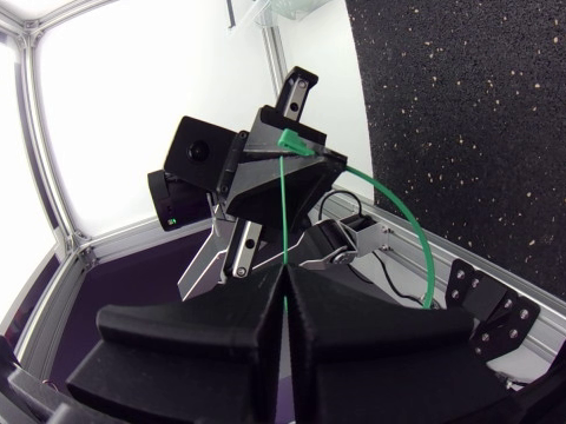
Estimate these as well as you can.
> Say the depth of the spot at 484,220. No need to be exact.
The spot at 484,220 sits about 0.29 m away.
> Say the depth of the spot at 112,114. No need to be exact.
The spot at 112,114 sits about 0.61 m away.
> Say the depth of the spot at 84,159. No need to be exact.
The spot at 84,159 sits about 0.61 m away.
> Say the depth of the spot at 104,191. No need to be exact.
The spot at 104,191 sits about 0.66 m away.
